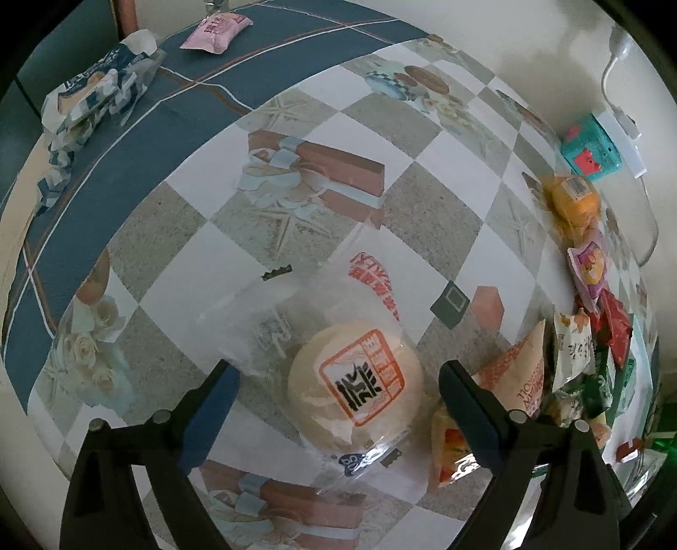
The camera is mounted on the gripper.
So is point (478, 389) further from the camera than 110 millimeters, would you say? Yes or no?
No.

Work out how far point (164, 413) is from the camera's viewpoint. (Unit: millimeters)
64 millimeters.

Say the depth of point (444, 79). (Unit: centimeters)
20.2 centimeters.

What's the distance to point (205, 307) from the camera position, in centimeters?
11.9 centimeters.

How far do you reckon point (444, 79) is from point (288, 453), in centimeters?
36.5 centimeters.

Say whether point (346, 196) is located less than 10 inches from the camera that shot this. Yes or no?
Yes.

